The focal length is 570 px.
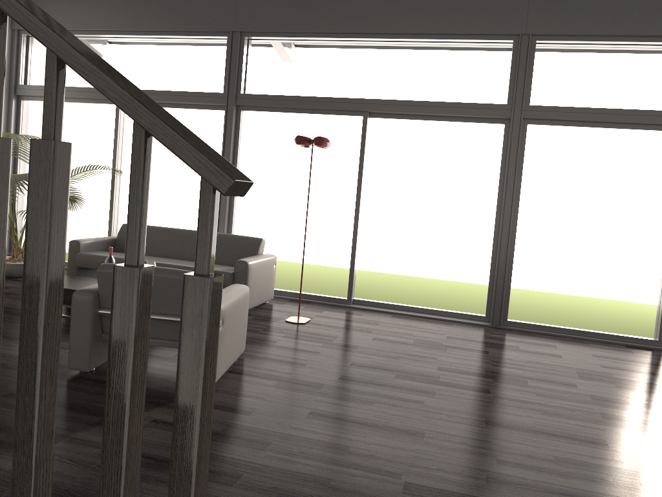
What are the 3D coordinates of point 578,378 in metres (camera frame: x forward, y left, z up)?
(4.44, -1.92, -1.18)

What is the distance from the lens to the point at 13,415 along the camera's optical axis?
9.58ft

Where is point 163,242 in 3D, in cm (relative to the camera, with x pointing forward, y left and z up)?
(656, 192, -19)

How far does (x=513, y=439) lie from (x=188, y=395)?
2796 mm

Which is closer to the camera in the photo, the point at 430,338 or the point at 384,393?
the point at 384,393

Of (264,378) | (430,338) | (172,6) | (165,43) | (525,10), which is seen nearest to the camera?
(264,378)

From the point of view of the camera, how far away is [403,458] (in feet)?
9.23

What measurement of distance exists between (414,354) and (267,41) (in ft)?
13.6

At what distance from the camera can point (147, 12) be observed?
7.02 meters

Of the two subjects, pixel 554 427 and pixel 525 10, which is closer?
pixel 554 427

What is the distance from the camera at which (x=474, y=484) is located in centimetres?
261

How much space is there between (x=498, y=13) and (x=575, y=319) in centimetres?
370

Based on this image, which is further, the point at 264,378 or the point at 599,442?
the point at 264,378

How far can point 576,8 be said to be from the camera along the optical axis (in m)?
5.77

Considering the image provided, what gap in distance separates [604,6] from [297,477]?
17.7 feet

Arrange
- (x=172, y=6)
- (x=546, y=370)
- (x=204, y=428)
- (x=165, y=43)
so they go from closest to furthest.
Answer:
(x=204, y=428) < (x=546, y=370) < (x=172, y=6) < (x=165, y=43)

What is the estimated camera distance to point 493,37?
19.8 ft

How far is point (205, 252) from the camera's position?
813mm

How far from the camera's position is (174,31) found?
6981mm

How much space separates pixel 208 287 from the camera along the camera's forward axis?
0.80 meters

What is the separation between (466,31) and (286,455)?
487 centimetres

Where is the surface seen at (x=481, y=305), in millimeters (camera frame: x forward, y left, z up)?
(7365, -1941, -1021)

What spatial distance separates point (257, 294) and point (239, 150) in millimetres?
1922
